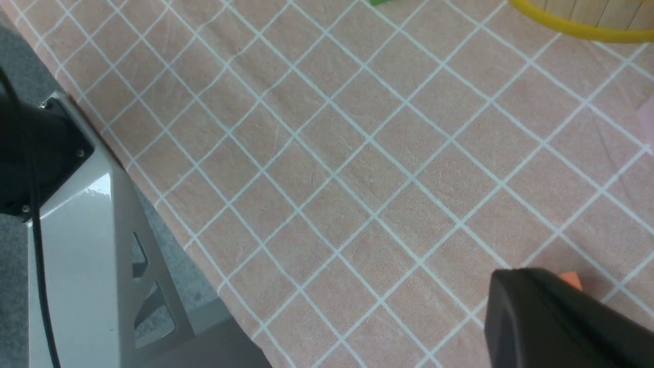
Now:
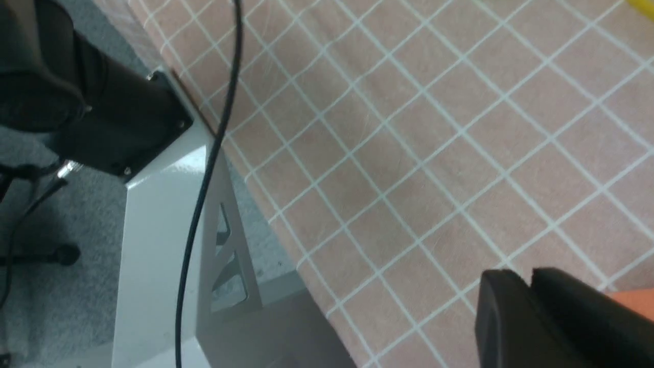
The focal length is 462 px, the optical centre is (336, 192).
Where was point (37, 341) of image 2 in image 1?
out of view
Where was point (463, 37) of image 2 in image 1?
[363, 45]
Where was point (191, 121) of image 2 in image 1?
[92, 149]
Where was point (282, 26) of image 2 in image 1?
[182, 43]
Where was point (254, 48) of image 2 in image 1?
[155, 67]
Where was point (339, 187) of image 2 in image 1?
[254, 205]
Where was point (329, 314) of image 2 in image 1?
[254, 337]
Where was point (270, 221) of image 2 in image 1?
[185, 247]
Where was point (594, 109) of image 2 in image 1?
[489, 108]
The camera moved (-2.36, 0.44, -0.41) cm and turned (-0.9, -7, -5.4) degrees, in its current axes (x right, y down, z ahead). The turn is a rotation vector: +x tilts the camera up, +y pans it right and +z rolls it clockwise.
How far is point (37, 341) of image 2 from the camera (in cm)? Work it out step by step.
In image 1: out of view, so can't triangulate
Estimated depth ≈ 165.5 cm
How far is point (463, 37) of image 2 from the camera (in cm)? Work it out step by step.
In image 1: (363, 45)
Lens distortion: small
Corrected for the turn = (363, 45) rotated by (0.9, 7, 5.4) degrees = (435, 40)
Parallax in x = 435 - 463 = -28 px
Pixels from centre = 435 - 336 = 99 px
Depth = (focal length × move right - pixels from centre × move ahead) / parallax = (462 × (-2.36) - 99 × (-0.41)) / (-28) = (-1090.32 - (-40.59)) / (-28) = -1049.73 / (-28) = 37.5 cm
